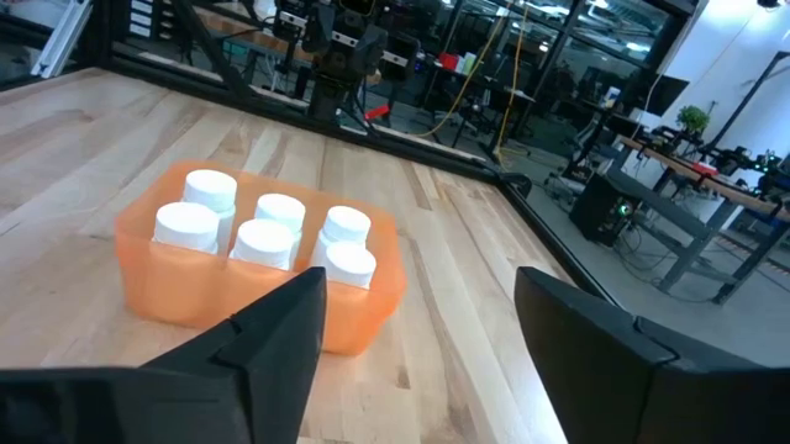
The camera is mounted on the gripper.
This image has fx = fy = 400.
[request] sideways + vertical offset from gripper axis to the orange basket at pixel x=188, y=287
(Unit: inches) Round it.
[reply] left by 5 in / down by 3 in
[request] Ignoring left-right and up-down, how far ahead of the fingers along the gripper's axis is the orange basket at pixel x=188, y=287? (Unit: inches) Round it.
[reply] 5 in
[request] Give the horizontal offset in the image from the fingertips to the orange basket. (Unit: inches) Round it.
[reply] left by 5 in
